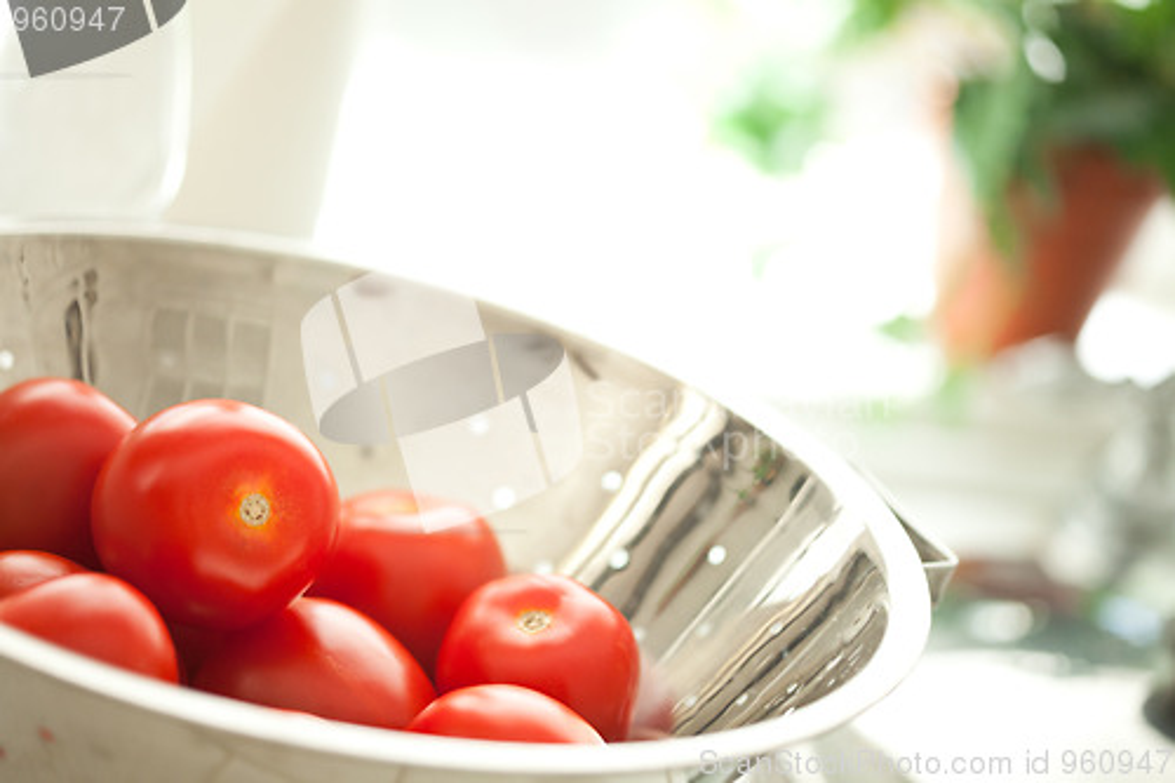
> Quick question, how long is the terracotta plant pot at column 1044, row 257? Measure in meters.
~0.162 metres
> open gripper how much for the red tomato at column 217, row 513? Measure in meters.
~0.061 metres
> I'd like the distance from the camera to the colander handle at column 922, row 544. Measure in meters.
~0.550 metres
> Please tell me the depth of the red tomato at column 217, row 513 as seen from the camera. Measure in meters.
~0.504 metres
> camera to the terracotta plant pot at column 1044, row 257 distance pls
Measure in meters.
~1.227 metres
